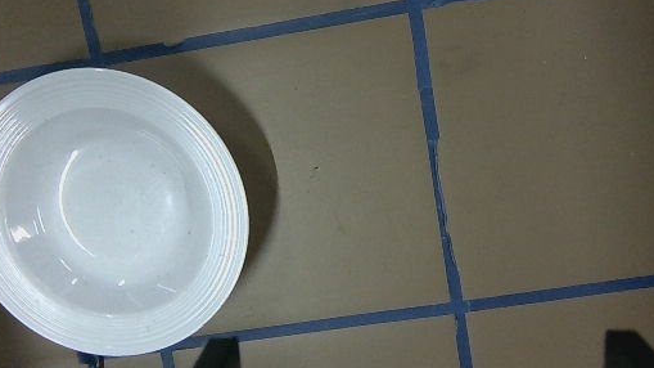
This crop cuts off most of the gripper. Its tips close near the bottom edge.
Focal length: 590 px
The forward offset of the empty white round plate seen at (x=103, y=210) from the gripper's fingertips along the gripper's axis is 31.2 cm.
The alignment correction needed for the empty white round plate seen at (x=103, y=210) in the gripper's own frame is 22.9 cm left and 3.4 cm down.
